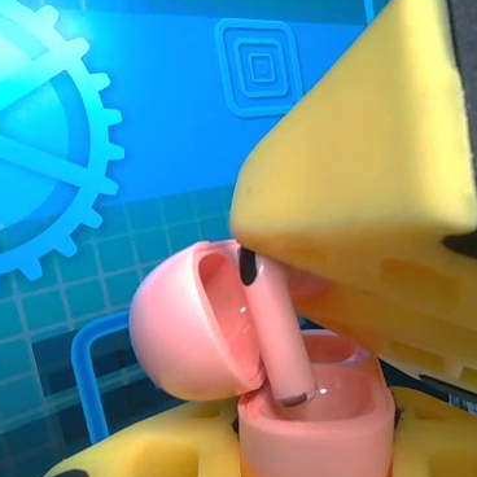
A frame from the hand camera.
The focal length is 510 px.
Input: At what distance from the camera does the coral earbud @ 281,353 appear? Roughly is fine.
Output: 7 centimetres
